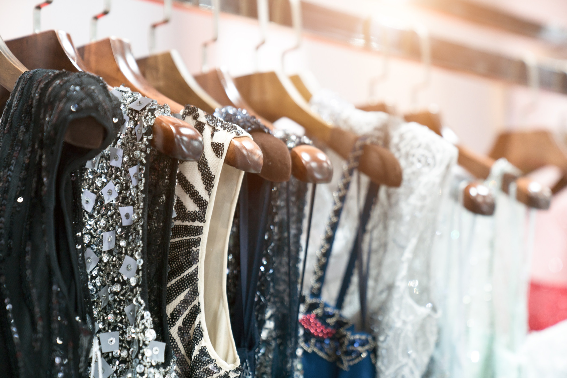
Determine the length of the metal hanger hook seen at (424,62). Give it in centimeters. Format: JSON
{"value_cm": 11.0}
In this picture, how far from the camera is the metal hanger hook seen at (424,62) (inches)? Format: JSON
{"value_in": 31.3}
